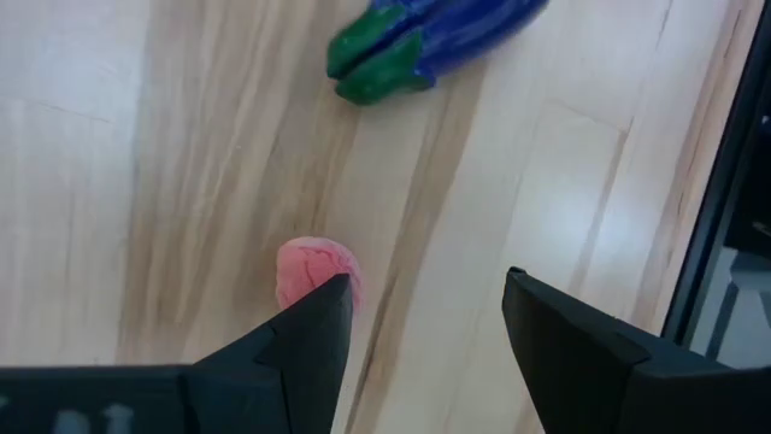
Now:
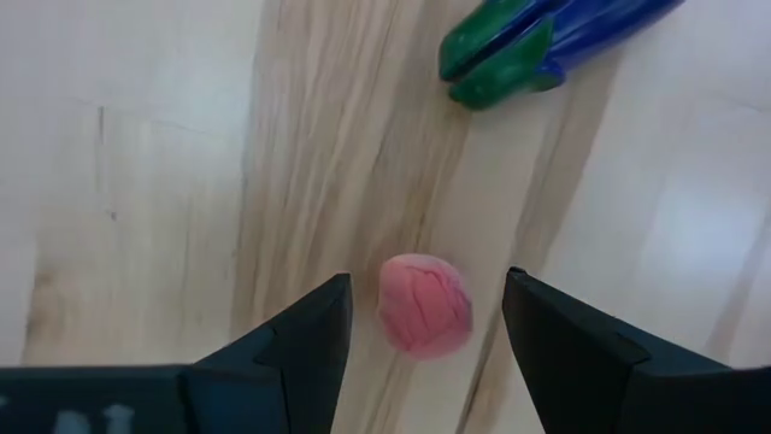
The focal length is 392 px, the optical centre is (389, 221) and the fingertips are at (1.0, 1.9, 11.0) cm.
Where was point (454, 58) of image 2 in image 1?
[340, 58]
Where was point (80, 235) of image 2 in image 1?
out of view
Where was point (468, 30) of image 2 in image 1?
[351, 35]
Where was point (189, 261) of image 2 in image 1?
[74, 250]
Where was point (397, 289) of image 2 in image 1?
[293, 269]
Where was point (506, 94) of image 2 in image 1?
[386, 93]
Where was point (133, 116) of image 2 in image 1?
[12, 96]
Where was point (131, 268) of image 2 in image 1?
[4, 259]
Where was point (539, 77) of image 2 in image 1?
[413, 80]
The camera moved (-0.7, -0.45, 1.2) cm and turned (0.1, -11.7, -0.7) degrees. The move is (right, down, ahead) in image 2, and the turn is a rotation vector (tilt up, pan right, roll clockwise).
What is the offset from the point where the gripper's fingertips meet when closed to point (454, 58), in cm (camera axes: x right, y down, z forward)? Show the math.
Same point in image 1: (340, 58)
Lens distortion: small
Without the rotation = (340, 58) rotated by (-0.1, 11.7, 0.7) degrees = (422, 59)
Parallax in x = 422 - 454 = -32 px
Pixels from centre = 422 - 389 = 33 px
Depth = (focal length * move right - pixels from centre * move ahead) / parallax = (392 * (-0.7) - 33 * 1.2) / (-32) = (-274.4 - 39.6) / (-32) = -314 / (-32) = 9.8 cm
Right of the camera = (x - centre x) * depth / focal length = (454 - 389) * 9.8 / 392 = 1.6 cm
Down from the camera = (y - centre y) * depth / focal length = (58 - 221) * 9.8 / 392 = -4.1 cm
Offset = (right, down, depth) - fingertips = (1.6, -4.1, 9.8) - (1.0, 1.9, 11.0) = (0.6, -6.0, -1.2) cm
Would closing now pinch that exact spot? no
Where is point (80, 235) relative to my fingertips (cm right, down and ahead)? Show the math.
Same point in image 1: out of view, so can't triangulate
Depth by eye ≈ 10.9 cm
Right of the camera = (x - centre x) * depth / focal length = (80 - 389) * 10.9 / 392 = -8.6 cm
Down from the camera = (y - centre y) * depth / focal length = (235 - 221) * 10.9 / 392 = 0.4 cm
Offset = (right, down, depth) - fingertips = (-8.6, 0.4, 10.9) - (1.0, 1.9, 11.0) = (-9.6, -1.5, -0.1) cm
Would closing now pinch that exact spot? no
